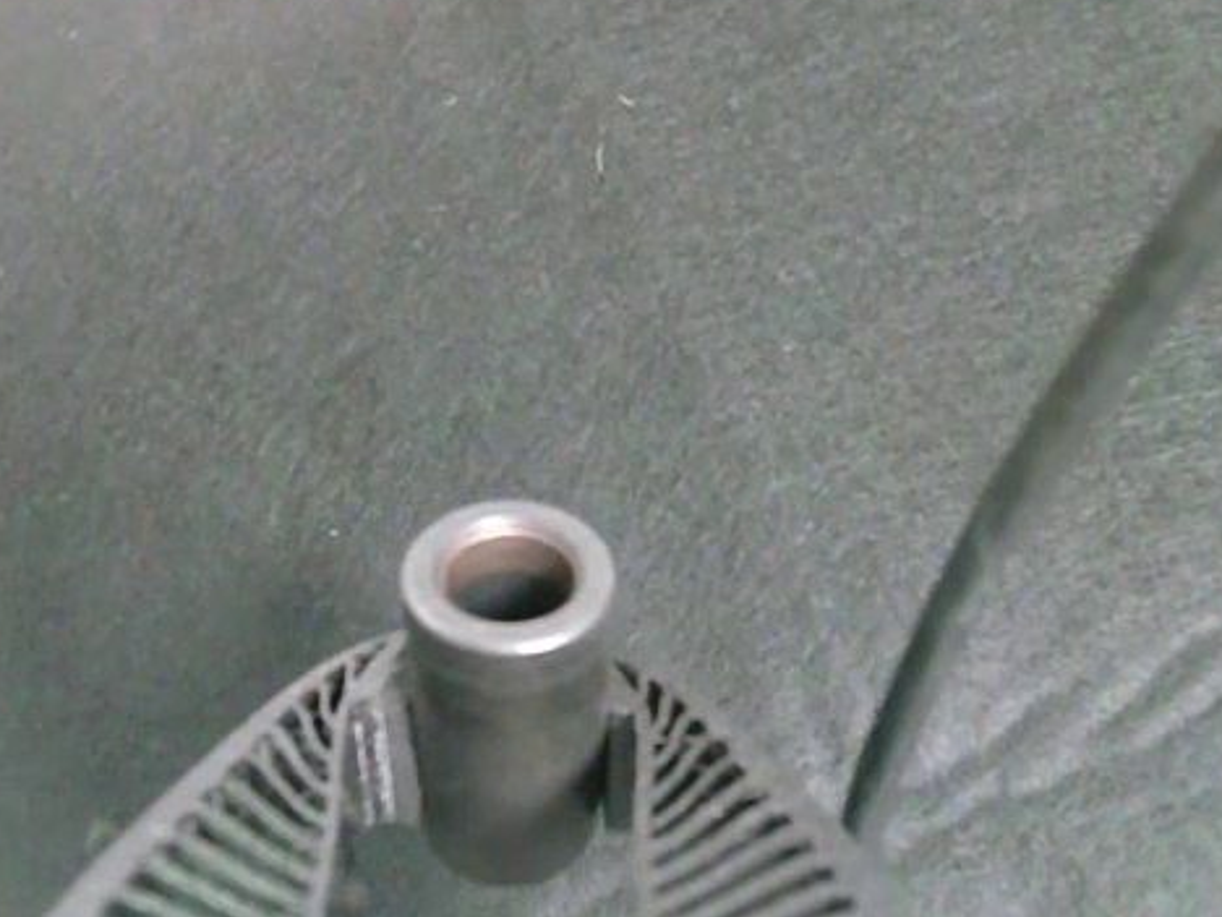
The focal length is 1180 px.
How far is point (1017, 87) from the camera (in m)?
0.189
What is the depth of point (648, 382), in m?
0.185
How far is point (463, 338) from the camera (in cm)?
19.3
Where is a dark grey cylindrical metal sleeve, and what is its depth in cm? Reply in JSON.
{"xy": [505, 581], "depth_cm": 11.7}
